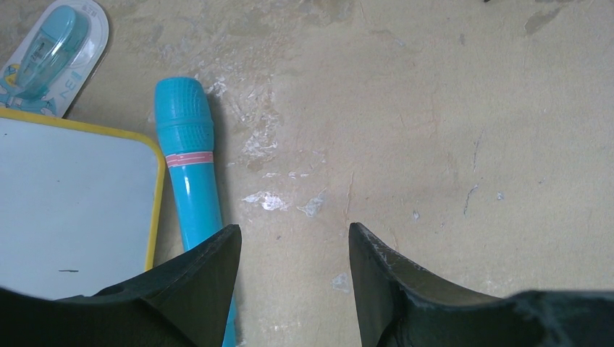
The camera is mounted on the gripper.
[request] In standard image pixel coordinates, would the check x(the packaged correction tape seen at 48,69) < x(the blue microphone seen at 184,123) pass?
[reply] yes
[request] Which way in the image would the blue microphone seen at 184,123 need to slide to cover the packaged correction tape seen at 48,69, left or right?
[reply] left
